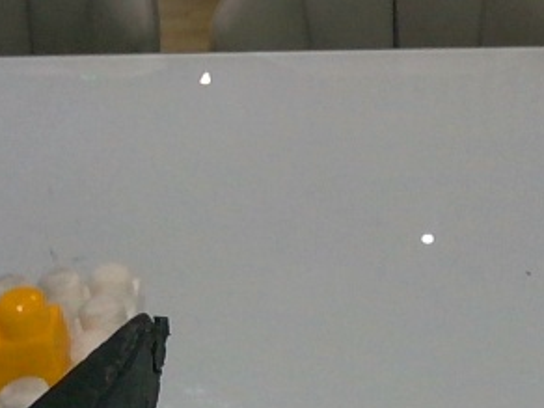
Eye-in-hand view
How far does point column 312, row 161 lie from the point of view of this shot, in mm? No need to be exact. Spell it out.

six hundred seventy millimetres

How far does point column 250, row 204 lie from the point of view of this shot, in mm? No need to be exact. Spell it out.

six hundred twenty millimetres

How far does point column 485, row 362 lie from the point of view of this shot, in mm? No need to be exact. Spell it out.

four hundred forty-seven millimetres

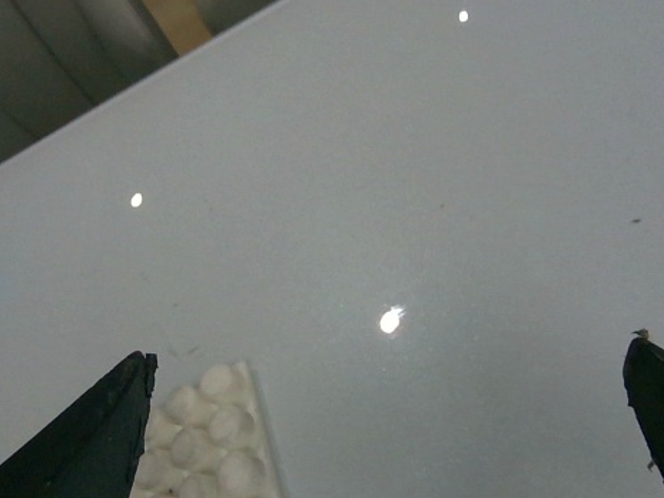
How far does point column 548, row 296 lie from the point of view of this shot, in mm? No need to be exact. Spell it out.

three hundred forty-four millimetres

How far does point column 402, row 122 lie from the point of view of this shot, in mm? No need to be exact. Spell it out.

four hundred sixty-six millimetres

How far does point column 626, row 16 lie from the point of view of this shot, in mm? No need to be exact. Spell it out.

four hundred fourteen millimetres

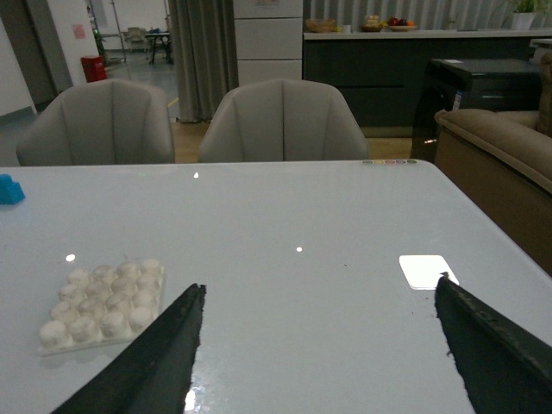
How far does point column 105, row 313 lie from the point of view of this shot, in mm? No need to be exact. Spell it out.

four hundred eleven millimetres

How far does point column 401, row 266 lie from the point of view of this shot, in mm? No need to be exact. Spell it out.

five hundred twenty-three millimetres

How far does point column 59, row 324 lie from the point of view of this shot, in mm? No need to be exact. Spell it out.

three hundred ninety-four millimetres

